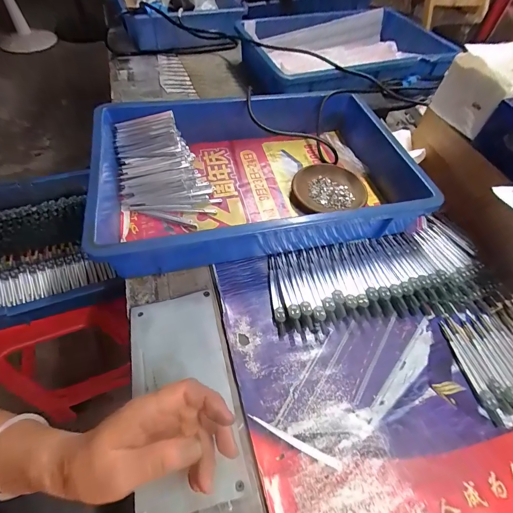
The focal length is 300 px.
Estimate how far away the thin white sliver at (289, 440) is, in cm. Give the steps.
Edges: (247, 416), (341, 465)
Physical span ≈ 10.2 cm
Span in pixels = √((341 - 247)² + (465 - 416)²) = 106 px
Distance = focal length × physical span / span in pixels = 300 × 10.2 / 106 = 28.9 cm
